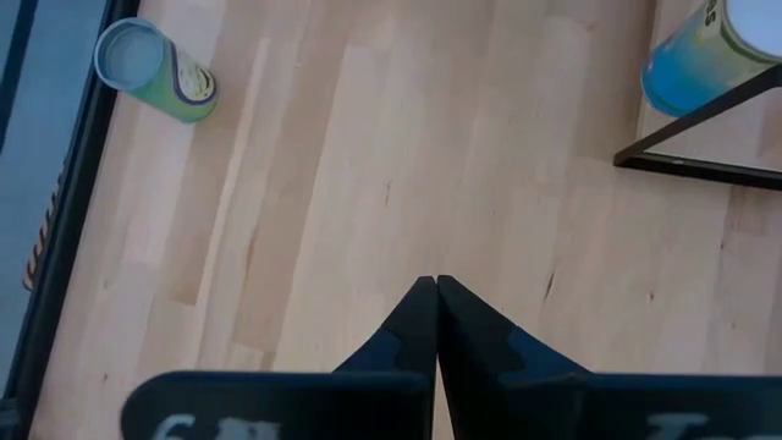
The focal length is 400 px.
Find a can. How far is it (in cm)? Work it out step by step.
Pixel: (144, 67)
Opposite edges: (143, 101), (171, 41)
Apparent span = sqrt((171 - 143)**2 + (101 - 41)**2) = 66 px
True span ~ 5.8 cm
Distance = focal length * true span / apparent span = 400 * 5.8 / 66 = 35.2 cm
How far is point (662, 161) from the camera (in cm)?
35.0
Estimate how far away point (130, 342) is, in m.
0.40
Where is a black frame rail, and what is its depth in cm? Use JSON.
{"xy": [664, 163], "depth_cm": 35.0}
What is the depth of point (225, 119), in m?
0.41
